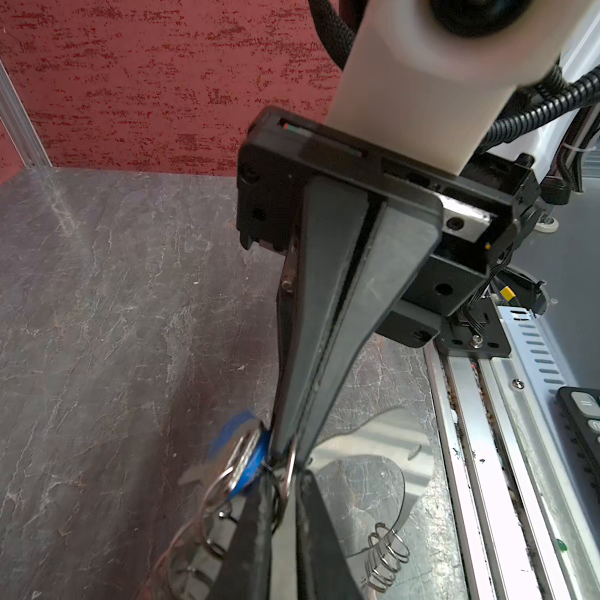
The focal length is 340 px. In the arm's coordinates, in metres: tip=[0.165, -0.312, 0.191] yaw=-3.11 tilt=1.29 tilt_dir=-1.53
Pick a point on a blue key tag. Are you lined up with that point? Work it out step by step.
Blue key tag: pixel (249, 457)
Spot straight below the gripper: (285, 488)
Error right in the picture ≈ -0.010 m
Error up in the picture ≈ 0.006 m
Picture right, in the arm's axes = (cos(yaw), sin(yaw)) = (cos(-3.11), sin(-3.11)) = (-1.000, -0.032)
Picture up, in the arm's axes = (-sin(yaw), cos(yaw)) = (0.032, -1.000)
Move = error right × picture right + error up × picture up = -0.010 × (-1.000, -0.032) + 0.006 × (0.032, -1.000) = (0.010, -0.006) m
Target = tip + move = (0.165, -0.312) + (0.010, -0.006) = (0.175, -0.318) m
Distance to move = √(0.010² + (-0.006)²) = 0.012 m
Lined up (within 0.02 m)? 0.012 < 0.02, so yes
